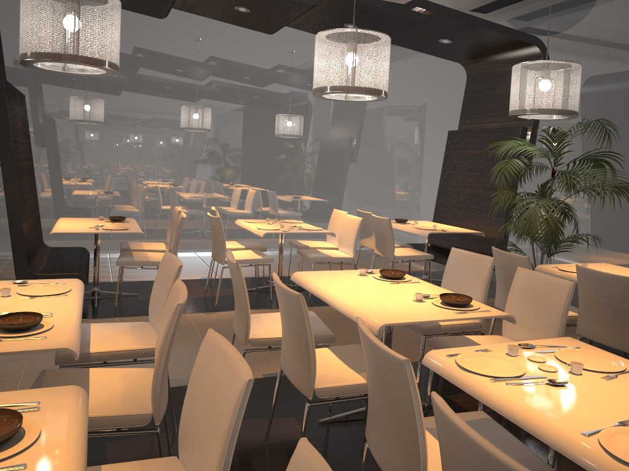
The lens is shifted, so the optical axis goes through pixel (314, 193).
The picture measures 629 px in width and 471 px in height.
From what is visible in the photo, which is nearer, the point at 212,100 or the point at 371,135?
the point at 212,100

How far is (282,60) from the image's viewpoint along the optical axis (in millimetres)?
8222

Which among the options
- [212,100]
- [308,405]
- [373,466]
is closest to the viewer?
[308,405]

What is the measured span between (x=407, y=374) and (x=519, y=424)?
0.37 m

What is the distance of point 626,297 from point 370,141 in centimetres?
598

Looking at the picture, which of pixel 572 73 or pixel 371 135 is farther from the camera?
pixel 371 135

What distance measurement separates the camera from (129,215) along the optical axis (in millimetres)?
7544

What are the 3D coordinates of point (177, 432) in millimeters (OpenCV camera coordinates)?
(-709, 1237, 2804)

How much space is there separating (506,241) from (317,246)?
2.18m

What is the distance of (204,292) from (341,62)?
2.91 meters

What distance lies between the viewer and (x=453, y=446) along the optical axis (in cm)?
125

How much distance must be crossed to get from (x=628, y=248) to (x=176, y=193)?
19.3ft

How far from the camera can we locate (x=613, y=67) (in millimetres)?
6711

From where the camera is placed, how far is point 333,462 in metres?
2.59

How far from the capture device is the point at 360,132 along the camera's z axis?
28.8 feet

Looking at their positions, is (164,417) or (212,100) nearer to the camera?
(164,417)

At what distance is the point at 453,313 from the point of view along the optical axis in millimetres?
2662

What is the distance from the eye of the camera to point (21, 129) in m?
5.02

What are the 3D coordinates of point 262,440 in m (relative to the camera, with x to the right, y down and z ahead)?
(-0.26, 1.26, 2.77)

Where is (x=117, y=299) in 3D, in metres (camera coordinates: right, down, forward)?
(-1.77, 0.96, 4.88)

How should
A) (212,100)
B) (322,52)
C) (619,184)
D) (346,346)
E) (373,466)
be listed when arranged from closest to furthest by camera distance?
(373,466) < (346,346) < (322,52) < (619,184) < (212,100)

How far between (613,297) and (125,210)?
20.2 feet

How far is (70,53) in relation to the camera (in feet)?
11.3
